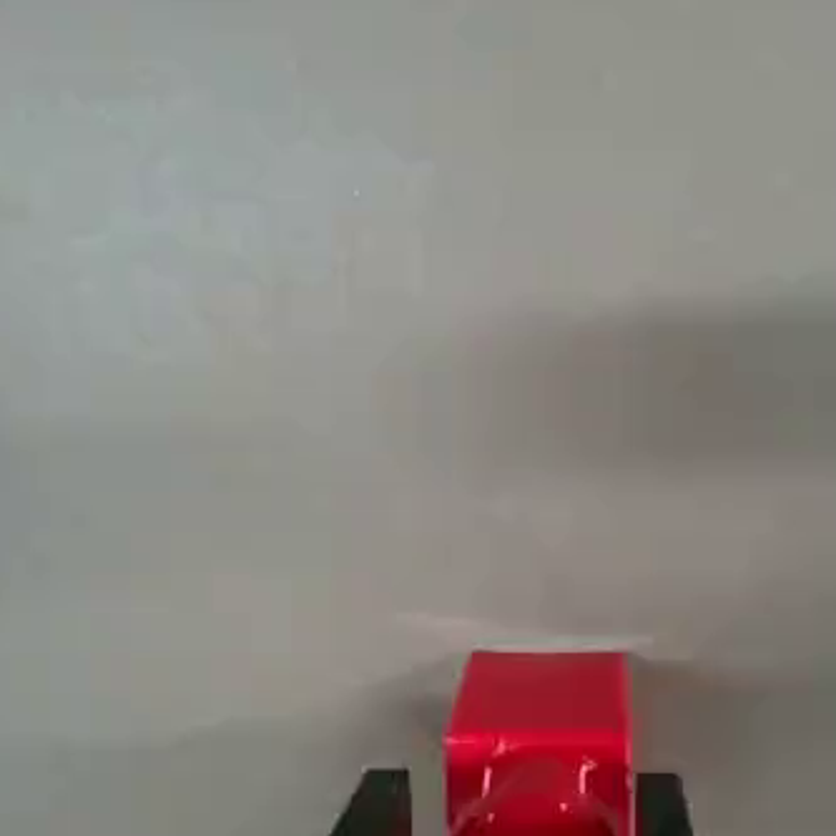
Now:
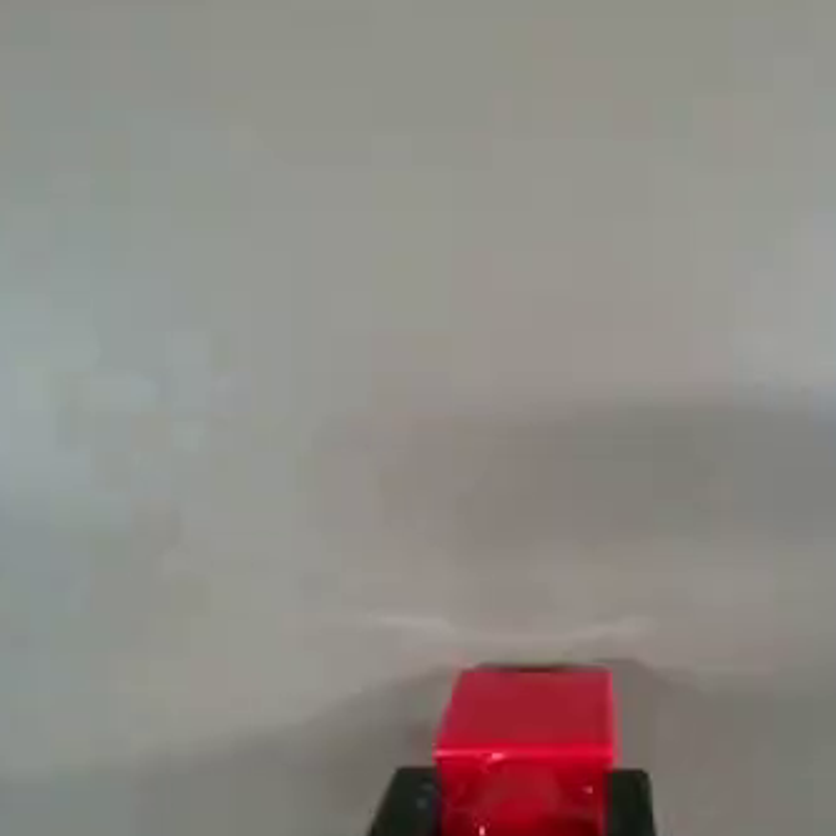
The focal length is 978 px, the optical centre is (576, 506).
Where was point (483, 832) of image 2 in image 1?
moved
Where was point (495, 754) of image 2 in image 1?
moved
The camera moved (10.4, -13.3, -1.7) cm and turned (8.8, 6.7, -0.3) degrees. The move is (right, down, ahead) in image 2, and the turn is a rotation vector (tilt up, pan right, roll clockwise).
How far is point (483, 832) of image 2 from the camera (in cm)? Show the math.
In image 1: it moved, so can't triangulate
Depth by eye ≈ 14.1 cm
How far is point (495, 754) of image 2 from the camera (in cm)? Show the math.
In image 1: it moved, so can't triangulate
Depth by eye ≈ 15.3 cm
